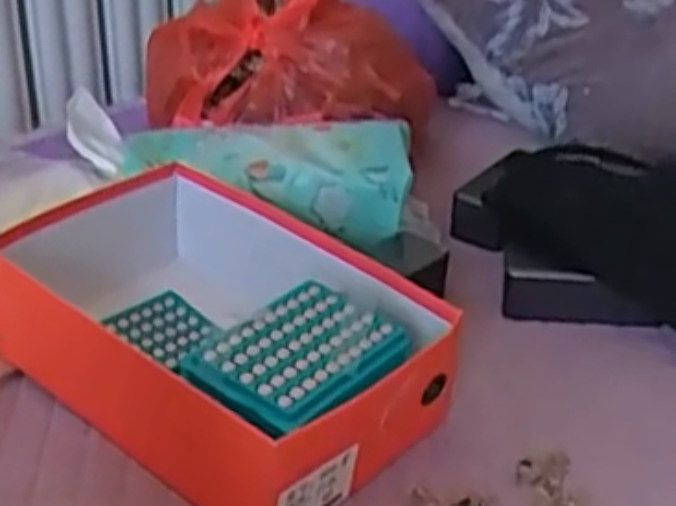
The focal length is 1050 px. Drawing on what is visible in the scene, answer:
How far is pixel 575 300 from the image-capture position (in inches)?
33.96

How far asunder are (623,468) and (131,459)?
34.8 centimetres

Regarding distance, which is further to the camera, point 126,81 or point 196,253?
point 126,81

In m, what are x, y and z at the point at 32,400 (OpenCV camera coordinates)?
(-0.220, 0.106, 0.748)

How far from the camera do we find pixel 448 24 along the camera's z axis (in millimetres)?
1196

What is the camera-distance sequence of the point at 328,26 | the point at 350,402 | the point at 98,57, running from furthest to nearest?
the point at 98,57 → the point at 328,26 → the point at 350,402

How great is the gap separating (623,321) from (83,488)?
1.443 feet

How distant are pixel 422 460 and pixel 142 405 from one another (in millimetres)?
198

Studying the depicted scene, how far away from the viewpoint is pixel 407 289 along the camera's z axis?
29.86 inches

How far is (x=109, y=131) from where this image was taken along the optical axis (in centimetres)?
94.9

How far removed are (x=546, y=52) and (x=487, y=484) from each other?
57.8cm

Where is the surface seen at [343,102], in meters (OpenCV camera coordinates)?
(0.005, -0.148, 1.027)

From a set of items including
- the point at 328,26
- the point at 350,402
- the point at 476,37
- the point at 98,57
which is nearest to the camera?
the point at 350,402

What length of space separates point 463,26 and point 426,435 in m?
0.56

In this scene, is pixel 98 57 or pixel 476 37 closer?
pixel 476 37

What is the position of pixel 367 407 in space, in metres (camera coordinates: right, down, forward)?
(0.018, 0.095, 0.646)

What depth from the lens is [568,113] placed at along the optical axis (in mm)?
1157

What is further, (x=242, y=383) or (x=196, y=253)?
(x=196, y=253)

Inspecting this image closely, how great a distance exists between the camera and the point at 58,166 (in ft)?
3.05

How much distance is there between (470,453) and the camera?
73.6cm

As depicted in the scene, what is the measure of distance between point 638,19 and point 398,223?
0.43 m

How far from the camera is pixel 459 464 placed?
2.382ft

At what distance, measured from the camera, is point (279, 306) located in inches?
28.14
